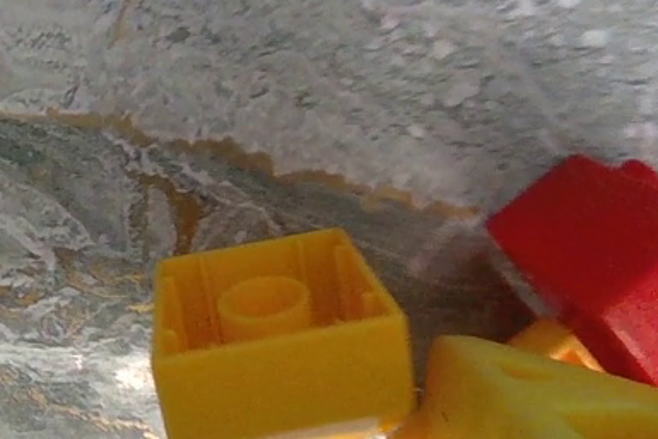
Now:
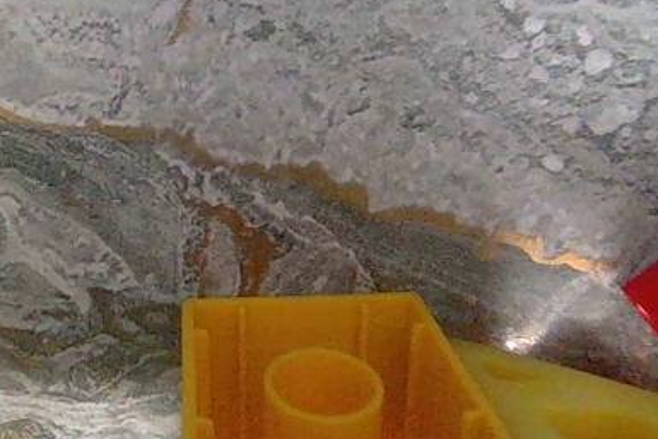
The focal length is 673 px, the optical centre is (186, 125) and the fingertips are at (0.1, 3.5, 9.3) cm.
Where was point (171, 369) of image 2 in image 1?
[124, 316]
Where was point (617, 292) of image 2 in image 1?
[480, 234]
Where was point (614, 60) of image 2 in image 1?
[454, 48]
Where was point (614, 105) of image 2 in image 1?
[459, 82]
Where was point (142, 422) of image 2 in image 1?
[103, 362]
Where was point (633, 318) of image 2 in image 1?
[494, 256]
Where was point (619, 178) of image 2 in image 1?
[469, 141]
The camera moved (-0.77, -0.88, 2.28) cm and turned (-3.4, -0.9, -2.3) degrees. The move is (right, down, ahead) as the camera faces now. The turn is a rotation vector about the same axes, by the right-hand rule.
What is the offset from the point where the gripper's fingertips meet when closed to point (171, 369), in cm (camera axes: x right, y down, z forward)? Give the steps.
In image 1: (124, 316)
Lens distortion: small
With the camera's turn undone = (124, 316) rotated by (3.4, 0.9, 2.3) degrees = (129, 271)
Shift in y = 271 - 369 = -98 px
Pixels from centre = 271 - 125 = 146 px
Depth = (focal length * move down - pixels from centre * move ahead) / shift = (673 * (-0.88) - 146 * 2.28) / (-98) = (-592.24 - 332.88) / (-98) = -925.12 / (-98) = 9.4 cm
Right of the camera = (x - centre x) * depth / focal length = (171 - 186) * 9.4 / 673 = -0.2 cm
Down from the camera = (y - centre y) * depth / focal length = (369 - 125) * 9.4 / 673 = 3.4 cm
Offset = (right, down, depth) - fingertips = (-0.2, 3.4, 9.4) - (0.1, 3.5, 9.3) = (-0.3, -0.1, 0.1) cm
If I closed now, would that point be between the fingertips? yes
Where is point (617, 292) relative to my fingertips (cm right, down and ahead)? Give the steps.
In image 1: (480, 234)
Lens distortion: small
With the camera's turn undone = (480, 234) rotated by (3.4, 0.9, 2.3) degrees = (486, 206)
Shift in x = 486 - 617 = -131 px
Pixels from centre = 486 - 186 = 300 px
Depth = (focal length * move right - pixels from centre * move ahead) / shift = (673 * (-0.77) - 300 * 2.28) / (-131) = (-518.21 - 684) / (-131) = -1202.21 / (-131) = 9.2 cm
Right of the camera = (x - centre x) * depth / focal length = (617 - 186) * 9.2 / 673 = 5.9 cm
Down from the camera = (y - centre y) * depth / focal length = (292 - 125) * 9.2 / 673 = 2.3 cm
Offset = (right, down, depth) - fingertips = (5.9, 2.3, 9.2) - (0.1, 3.5, 9.3) = (5.8, -1.2, -0.1) cm
If I closed now, would that point be between the fingertips? no
